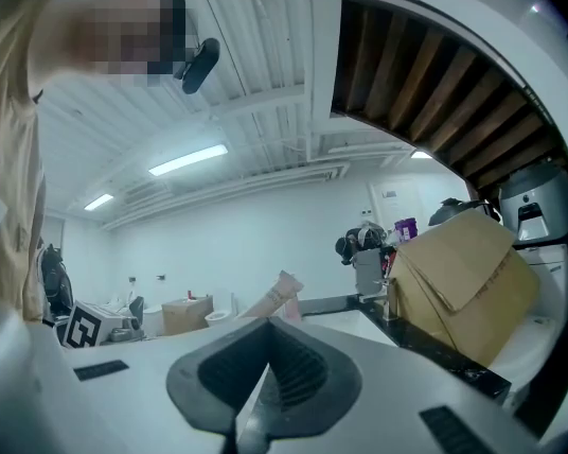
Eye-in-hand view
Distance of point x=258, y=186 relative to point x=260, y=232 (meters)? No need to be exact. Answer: Roughly 0.90 meters in a straight line.
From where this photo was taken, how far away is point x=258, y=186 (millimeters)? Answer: 2996 millimeters.
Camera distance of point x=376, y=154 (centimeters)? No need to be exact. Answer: 242 centimeters, roughly.
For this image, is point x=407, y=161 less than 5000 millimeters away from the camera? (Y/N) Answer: Y
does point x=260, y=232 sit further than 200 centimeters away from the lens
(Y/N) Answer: Y
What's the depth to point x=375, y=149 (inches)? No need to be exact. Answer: It's 93 inches away.
